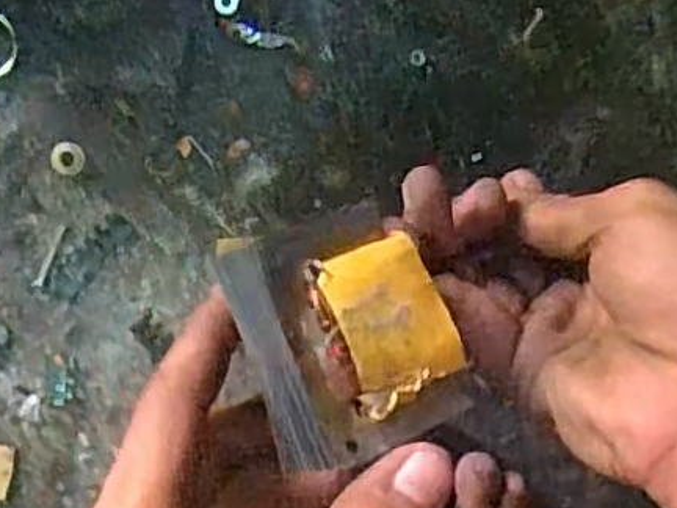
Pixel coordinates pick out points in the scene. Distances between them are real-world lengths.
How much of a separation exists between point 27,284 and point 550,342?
0.225 m

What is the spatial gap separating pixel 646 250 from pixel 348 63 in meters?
0.206

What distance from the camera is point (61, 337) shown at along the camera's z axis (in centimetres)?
41.3

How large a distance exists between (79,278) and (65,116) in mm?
72

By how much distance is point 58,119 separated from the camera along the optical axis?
420 mm

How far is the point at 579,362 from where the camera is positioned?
288 mm

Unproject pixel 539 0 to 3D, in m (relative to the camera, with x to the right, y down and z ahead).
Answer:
(0.095, -0.120, 0.469)

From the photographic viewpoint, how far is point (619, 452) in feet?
0.870

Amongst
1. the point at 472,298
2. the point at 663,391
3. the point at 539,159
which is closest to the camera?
the point at 663,391

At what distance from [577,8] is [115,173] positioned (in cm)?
23.4

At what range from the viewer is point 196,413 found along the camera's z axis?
263 millimetres

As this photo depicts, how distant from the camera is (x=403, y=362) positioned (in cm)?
26.3

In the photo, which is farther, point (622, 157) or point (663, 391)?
point (622, 157)

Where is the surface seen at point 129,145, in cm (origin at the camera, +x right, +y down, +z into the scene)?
(-9.4, -4.9, 42.8)

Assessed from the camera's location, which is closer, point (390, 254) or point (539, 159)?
point (390, 254)

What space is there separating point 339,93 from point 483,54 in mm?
74

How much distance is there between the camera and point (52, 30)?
1.385 ft

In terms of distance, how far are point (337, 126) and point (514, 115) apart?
86 millimetres

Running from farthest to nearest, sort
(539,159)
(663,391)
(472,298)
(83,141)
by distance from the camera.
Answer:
(539,159)
(83,141)
(472,298)
(663,391)

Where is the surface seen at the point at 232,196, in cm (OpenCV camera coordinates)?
(-4.8, -2.6, 43.3)

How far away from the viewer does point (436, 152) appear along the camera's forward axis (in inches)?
17.85

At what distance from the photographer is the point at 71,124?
0.421 m

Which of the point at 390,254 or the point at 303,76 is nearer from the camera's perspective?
the point at 390,254
